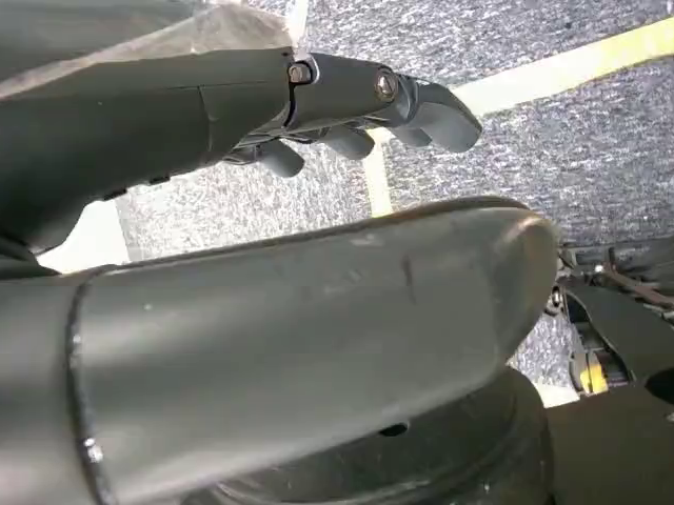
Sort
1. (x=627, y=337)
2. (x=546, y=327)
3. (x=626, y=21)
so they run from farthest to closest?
1. (x=546, y=327)
2. (x=626, y=21)
3. (x=627, y=337)

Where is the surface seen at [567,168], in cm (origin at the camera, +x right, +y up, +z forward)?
(29.0, 10.6, 55.9)

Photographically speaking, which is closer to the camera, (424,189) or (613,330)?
(613,330)

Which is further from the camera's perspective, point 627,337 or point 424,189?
point 424,189

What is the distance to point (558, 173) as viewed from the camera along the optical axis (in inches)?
22.32

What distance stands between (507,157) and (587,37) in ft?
0.54

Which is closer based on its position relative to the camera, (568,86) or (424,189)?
(568,86)

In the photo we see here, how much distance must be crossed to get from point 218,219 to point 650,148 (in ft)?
2.97

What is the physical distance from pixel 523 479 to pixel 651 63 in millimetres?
542

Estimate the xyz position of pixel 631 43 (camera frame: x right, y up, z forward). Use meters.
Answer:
(0.324, 0.231, 0.485)

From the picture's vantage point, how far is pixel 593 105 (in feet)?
1.71

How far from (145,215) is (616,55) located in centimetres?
125.9

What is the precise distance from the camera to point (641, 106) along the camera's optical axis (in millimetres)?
493

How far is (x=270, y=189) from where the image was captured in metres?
0.97

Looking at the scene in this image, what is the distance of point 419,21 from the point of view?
0.65 metres

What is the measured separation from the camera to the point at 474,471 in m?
0.10

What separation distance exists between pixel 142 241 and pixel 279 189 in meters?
0.70

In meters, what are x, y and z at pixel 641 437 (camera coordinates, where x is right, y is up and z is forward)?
(0.118, -0.072, 0.169)

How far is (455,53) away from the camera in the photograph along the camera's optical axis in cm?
62.1

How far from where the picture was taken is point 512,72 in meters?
0.57

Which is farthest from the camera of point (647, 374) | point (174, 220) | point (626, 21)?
point (174, 220)

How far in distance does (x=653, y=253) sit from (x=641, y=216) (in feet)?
0.15

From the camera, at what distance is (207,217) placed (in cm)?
115.5
